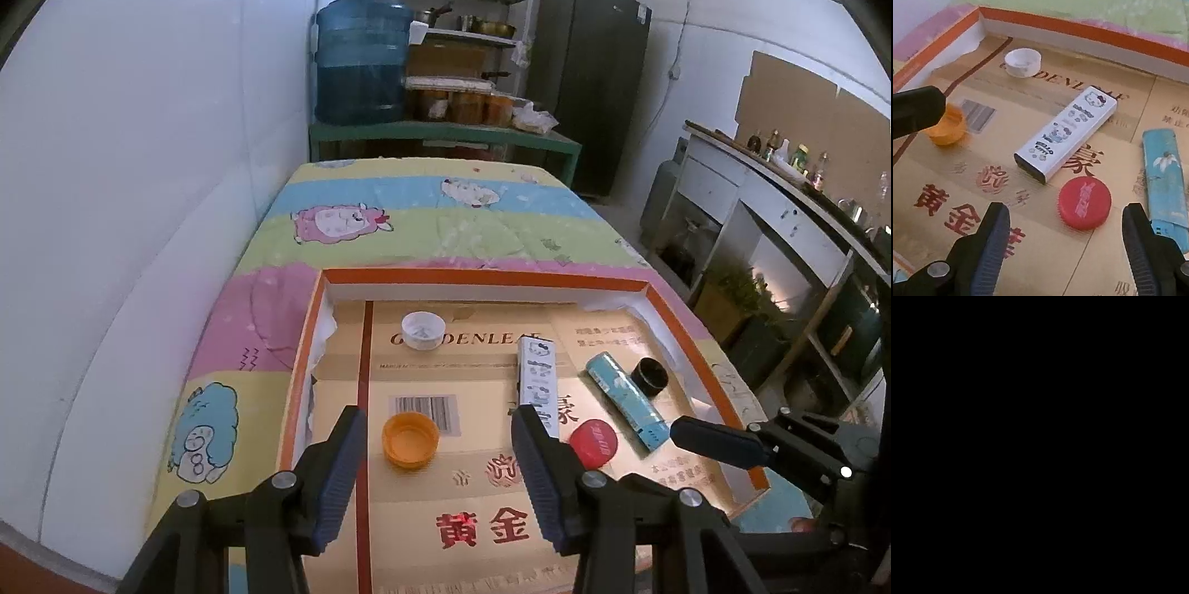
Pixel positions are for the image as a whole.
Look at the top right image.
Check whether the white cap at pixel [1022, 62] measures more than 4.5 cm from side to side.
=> No
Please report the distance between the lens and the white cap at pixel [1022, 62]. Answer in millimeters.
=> 252 mm, roughly.
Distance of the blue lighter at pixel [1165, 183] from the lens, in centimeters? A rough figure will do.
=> That's 17 cm.
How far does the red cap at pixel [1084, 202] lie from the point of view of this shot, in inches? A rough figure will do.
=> I'd say 6 in.
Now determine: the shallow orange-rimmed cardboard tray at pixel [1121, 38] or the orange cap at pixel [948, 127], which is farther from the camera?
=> The shallow orange-rimmed cardboard tray is deeper.
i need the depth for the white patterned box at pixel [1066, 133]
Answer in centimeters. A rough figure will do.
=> I'd say 19 cm.
